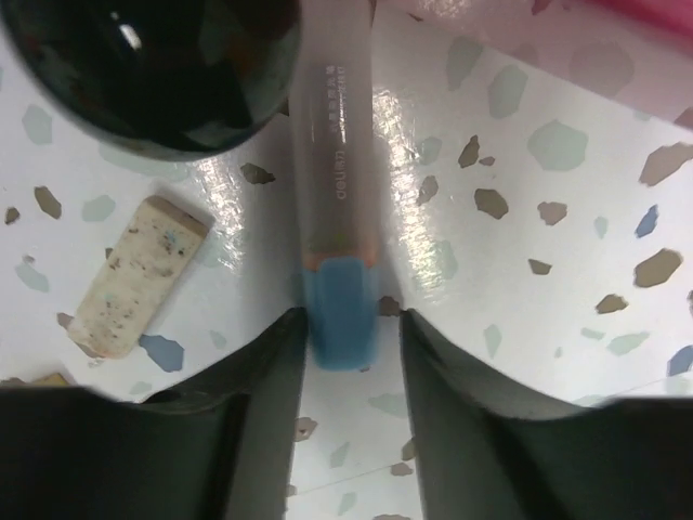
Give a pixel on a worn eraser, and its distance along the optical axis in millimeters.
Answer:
[135,276], 131 millimeters

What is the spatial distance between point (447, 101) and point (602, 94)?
0.166 ft

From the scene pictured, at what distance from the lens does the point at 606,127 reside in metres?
0.138

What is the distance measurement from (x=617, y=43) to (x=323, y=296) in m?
0.119

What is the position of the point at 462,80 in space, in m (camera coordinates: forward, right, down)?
(0.128, 0.033, -0.056)

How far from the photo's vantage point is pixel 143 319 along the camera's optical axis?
137mm

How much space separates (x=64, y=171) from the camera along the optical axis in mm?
127

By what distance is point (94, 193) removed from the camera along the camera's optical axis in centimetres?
13.0

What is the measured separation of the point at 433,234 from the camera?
0.146 metres

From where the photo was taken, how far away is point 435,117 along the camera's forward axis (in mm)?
132

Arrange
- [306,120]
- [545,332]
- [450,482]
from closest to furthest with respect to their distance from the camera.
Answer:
1. [450,482]
2. [306,120]
3. [545,332]

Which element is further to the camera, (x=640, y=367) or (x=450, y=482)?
(x=640, y=367)

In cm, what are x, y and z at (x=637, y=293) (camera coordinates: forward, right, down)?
(16.4, 10.9, 1.0)

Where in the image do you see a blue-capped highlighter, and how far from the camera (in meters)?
[338,163], 0.121 meters

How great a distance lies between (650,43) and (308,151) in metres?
0.110

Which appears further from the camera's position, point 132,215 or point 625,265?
point 625,265

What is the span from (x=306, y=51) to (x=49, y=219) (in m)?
0.096

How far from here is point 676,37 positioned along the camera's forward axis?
0.129m

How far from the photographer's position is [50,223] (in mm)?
132
